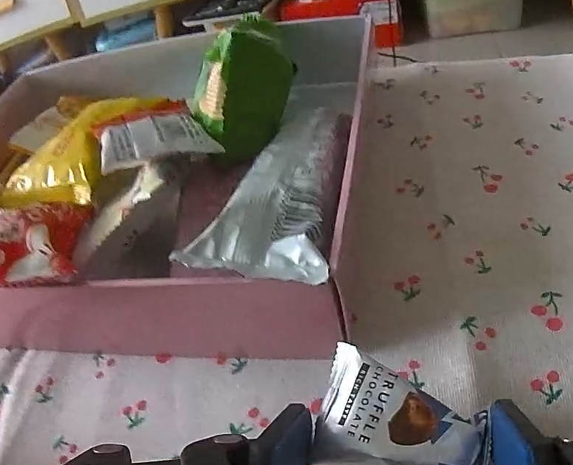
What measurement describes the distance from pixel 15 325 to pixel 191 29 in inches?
40.55

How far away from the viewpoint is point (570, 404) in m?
0.15

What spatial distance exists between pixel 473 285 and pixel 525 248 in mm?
29

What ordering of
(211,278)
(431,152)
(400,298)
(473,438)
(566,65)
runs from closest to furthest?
(473,438) → (211,278) → (400,298) → (431,152) → (566,65)

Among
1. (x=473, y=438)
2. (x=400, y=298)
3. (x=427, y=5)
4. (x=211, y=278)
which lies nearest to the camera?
(x=473, y=438)

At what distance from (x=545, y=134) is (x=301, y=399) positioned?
0.18m

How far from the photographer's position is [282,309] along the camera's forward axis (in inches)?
6.87

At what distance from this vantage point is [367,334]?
0.20 m

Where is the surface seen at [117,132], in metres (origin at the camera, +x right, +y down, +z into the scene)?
(-0.075, -0.044, 0.228)

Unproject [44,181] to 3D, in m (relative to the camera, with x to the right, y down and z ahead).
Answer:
(-0.119, -0.026, 0.249)

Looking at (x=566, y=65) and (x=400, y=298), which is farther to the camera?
(x=566, y=65)

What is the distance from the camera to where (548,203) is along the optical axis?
221mm

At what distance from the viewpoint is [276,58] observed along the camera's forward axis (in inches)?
9.07

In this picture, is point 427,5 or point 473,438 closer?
point 473,438

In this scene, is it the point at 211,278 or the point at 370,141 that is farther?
the point at 370,141

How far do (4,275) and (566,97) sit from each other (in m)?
0.29

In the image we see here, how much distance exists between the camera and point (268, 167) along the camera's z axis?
202 mm

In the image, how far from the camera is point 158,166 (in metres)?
0.21

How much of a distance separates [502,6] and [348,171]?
3.141 ft

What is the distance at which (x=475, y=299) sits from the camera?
7.67 inches

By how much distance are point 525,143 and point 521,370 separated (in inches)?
5.22

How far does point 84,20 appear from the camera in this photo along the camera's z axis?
1061 mm

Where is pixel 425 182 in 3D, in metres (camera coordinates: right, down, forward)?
(0.064, -0.024, 0.248)
